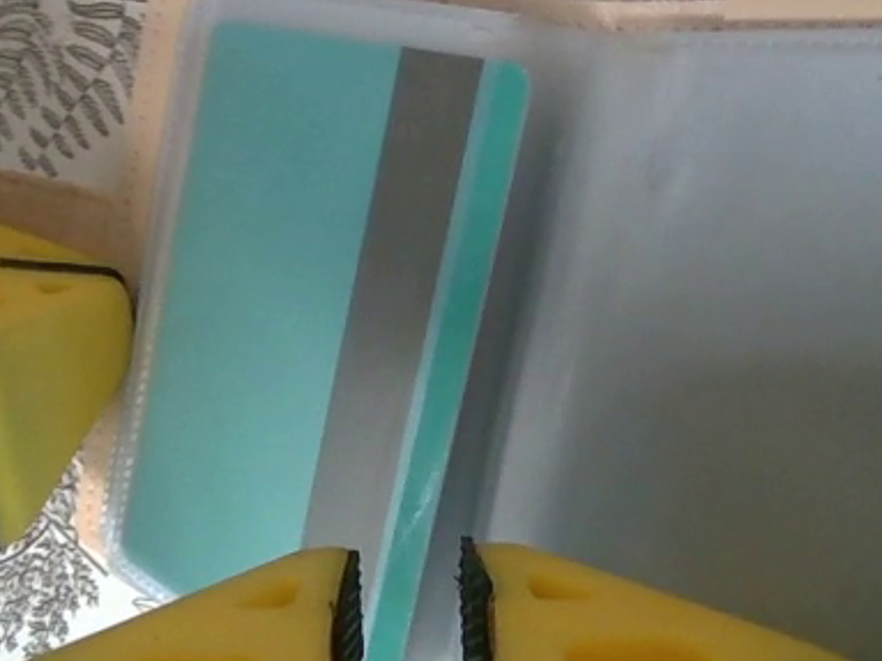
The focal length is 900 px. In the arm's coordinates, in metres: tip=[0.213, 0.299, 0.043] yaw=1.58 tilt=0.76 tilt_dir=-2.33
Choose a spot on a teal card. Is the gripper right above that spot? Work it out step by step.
Teal card: at (268, 291)
Going straight down, the gripper lands at: (501, 541)
Error right in the picture ≈ -0.034 m
Error up in the picture ≈ 0.031 m
Picture right, in the arm's axes = (cos(yaw), sin(yaw)) = (cos(1.58), sin(1.58)) = (-0.009, 1.000)
Picture up, in the arm's axes = (-sin(yaw), cos(yaw)) = (-1.000, -0.009)
Move = error right × picture right + error up × picture up = -0.034 × (-0.009, 1.000) + 0.031 × (-1.000, -0.009) = (-0.031, -0.034) m
Goal = tip + move = (0.213, 0.299) + (-0.031, -0.034) = (0.182, 0.265) m
Length of the move = √((-0.031)² + (-0.034)²) = 0.046 m
Lined up (within 0.02 m)? 0.046 ≥ 0.02, so no
